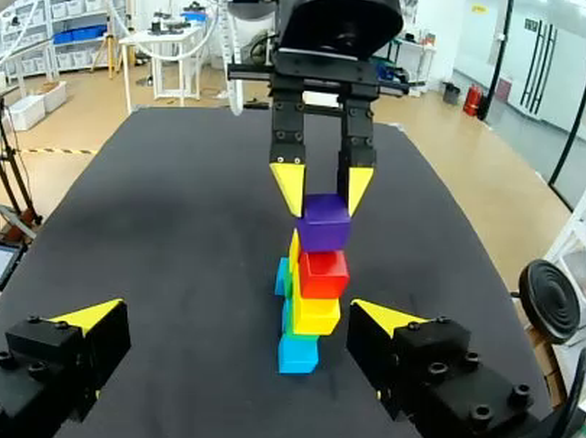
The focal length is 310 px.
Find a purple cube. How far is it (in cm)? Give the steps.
Location: (324, 216)
Endpoints: (324, 194), (324, 250)
Span in the image = 250 - 194 = 56 px
Actual span ~ 3.9 cm
Distance from the camera = focal length * actual span / span in the image = 310 * 3.9 / 56 = 21.6 cm
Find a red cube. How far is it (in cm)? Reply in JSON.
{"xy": [321, 269], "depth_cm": 20.4}
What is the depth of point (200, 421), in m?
0.206
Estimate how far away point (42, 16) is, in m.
3.256
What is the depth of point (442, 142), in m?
2.550
